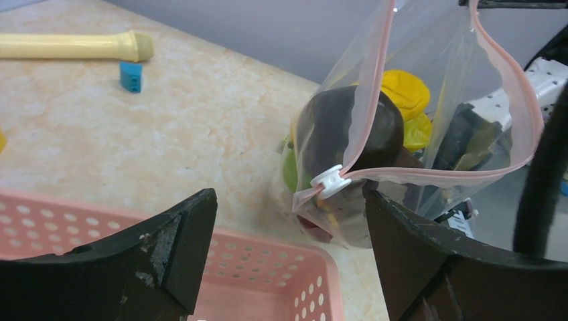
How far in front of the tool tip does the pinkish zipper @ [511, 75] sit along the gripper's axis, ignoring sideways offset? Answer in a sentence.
The forward offset of the pinkish zipper @ [511, 75] from the gripper's fingertips along the tool axis is 56 mm.
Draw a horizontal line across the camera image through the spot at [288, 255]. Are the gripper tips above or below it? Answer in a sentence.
The gripper tips appear above the spot at [288, 255] in the camera image.
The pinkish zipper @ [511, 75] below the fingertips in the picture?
No.
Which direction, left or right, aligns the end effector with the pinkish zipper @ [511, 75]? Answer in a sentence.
To bring the tool in line with the pinkish zipper @ [511, 75], nudge it right.
